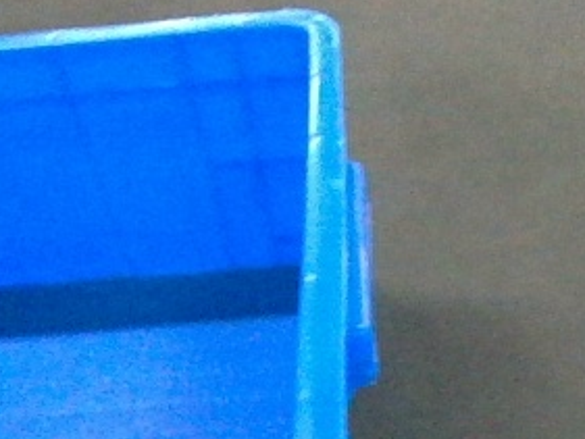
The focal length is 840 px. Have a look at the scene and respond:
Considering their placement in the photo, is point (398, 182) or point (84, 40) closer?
point (84, 40)

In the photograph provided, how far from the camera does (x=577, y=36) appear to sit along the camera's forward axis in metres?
0.793

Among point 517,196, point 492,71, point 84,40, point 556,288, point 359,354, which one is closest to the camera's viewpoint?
point 359,354

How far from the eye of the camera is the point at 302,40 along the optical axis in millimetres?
425

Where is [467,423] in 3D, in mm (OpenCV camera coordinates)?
(90, 105, 415)

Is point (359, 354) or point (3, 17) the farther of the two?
point (3, 17)

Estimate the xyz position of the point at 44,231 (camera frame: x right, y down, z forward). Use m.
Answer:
(-0.142, 0.009, 0.501)

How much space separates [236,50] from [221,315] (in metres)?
0.152

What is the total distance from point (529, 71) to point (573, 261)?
0.273m

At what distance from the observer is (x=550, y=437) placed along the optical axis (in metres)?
0.401

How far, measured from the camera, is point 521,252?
53.1 centimetres

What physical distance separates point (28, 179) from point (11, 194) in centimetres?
1.5

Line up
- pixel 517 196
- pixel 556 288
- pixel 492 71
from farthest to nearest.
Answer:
1. pixel 492 71
2. pixel 517 196
3. pixel 556 288

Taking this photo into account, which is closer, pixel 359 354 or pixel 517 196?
pixel 359 354

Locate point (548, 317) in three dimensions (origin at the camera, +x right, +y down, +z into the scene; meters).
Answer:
(0.151, 0.057, 0.477)

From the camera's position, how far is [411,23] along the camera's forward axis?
2.785 feet

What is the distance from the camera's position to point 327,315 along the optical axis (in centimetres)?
26.2

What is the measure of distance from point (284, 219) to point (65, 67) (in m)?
0.141

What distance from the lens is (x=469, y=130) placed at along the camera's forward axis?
669 millimetres

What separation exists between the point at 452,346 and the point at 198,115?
0.186 meters

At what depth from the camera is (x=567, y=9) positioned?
2.767 feet

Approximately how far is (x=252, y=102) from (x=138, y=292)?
14.3cm

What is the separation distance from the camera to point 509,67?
0.753 m
